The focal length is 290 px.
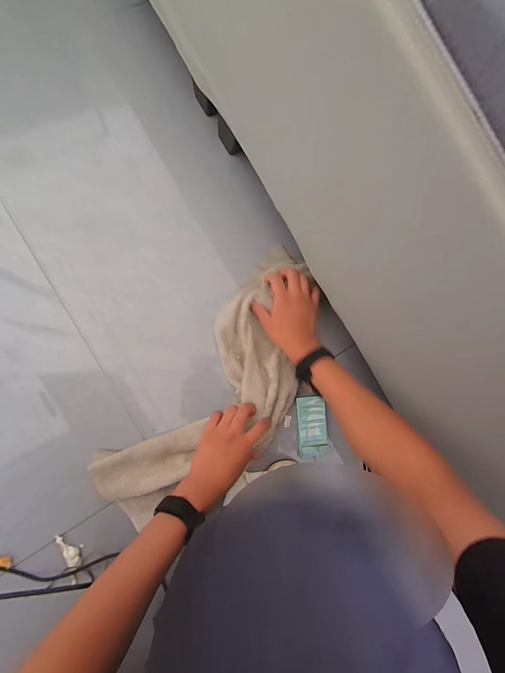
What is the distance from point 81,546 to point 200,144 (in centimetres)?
76.3

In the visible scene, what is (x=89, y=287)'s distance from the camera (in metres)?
0.514

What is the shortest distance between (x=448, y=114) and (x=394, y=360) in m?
0.305

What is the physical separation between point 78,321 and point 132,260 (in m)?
0.148

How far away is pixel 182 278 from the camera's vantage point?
54.7 centimetres

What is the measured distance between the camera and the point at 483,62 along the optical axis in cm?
18.7

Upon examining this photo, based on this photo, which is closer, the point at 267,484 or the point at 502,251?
the point at 502,251

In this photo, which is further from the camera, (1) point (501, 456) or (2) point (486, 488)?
(2) point (486, 488)

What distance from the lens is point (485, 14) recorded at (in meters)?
0.176

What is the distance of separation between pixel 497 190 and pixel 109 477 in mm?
605

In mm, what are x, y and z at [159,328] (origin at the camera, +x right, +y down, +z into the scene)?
(-174, -14, 535)

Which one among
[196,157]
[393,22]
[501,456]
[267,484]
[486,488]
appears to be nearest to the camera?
[393,22]

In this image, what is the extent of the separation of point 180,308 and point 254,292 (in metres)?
0.143

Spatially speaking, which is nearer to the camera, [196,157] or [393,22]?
[393,22]

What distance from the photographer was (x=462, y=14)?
0.184 m

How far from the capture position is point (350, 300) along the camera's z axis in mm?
453

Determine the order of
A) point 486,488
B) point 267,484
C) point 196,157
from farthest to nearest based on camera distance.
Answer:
point 196,157 → point 267,484 → point 486,488

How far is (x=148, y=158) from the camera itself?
22.82 inches

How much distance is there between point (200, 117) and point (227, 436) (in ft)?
2.029

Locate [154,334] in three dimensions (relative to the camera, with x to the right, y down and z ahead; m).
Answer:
(-0.183, -0.003, 0.533)

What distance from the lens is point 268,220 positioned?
1.915 ft

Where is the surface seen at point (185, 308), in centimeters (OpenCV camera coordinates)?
(-12.7, -5.3, 54.1)

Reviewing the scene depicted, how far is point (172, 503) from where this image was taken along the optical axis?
397 millimetres
